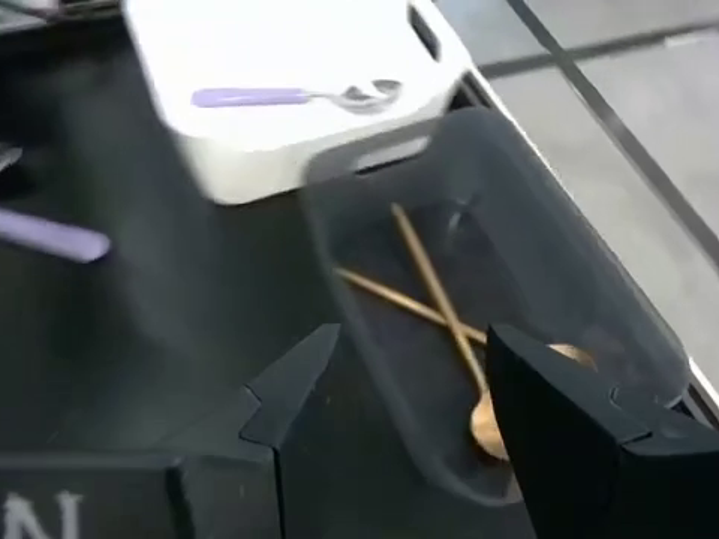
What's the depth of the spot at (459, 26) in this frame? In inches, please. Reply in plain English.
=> Its depth is about 70.3 inches.
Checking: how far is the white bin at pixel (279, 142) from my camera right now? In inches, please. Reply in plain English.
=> Roughly 12.1 inches.
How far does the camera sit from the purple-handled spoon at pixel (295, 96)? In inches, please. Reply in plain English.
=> 15.2 inches, roughly.
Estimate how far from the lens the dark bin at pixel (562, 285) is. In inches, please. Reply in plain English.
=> 12.4 inches, roughly.
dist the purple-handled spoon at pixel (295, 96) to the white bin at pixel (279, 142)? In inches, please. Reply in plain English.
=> It comes to 3.9 inches.
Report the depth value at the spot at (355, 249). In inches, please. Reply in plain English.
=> Close to 13.3 inches.
